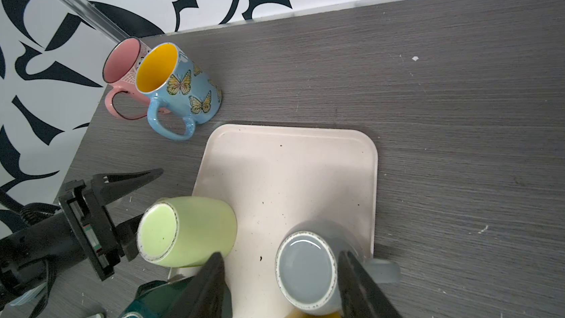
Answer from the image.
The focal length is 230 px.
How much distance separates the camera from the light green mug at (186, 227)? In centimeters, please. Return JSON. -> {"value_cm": 25.2}
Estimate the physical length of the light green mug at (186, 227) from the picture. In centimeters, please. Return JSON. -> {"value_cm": 11.9}
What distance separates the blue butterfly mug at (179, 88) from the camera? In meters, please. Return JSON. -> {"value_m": 0.341}
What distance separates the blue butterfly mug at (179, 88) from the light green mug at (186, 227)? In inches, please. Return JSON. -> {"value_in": 7.4}
